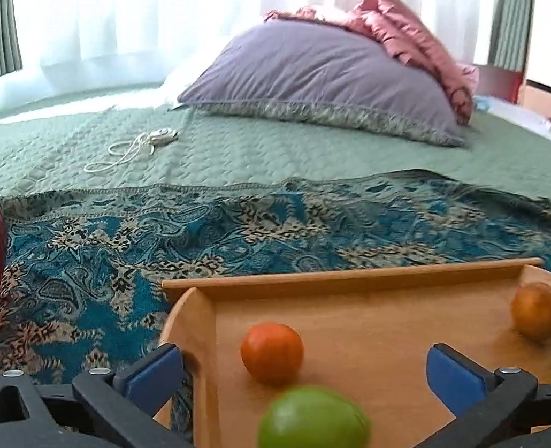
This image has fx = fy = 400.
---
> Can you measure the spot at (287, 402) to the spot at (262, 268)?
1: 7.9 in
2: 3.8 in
1
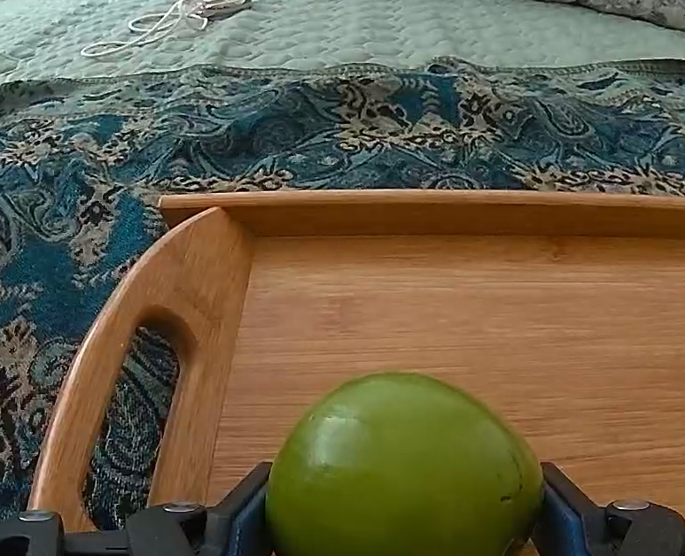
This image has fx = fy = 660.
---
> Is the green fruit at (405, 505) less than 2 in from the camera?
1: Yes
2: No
2
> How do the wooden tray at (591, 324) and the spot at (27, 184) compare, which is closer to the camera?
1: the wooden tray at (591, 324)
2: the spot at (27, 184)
1
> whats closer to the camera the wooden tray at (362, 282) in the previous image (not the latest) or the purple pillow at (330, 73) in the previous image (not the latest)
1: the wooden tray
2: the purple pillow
1
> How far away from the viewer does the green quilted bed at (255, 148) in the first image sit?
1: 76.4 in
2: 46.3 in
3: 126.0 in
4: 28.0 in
4
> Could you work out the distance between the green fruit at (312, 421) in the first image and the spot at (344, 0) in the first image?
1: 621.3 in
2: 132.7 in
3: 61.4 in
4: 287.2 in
3
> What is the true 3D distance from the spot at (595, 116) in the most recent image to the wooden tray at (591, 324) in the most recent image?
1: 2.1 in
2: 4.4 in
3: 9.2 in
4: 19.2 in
3
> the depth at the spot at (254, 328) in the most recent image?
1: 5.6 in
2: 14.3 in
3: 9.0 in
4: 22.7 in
3
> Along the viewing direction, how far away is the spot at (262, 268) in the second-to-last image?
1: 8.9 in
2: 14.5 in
2
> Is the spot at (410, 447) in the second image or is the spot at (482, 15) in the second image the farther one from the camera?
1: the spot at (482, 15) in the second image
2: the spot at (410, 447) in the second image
1
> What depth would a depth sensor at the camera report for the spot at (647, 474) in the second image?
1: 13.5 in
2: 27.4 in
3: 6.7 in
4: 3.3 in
3
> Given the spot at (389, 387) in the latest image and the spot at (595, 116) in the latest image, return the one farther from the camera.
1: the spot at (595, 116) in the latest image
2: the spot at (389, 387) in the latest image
1
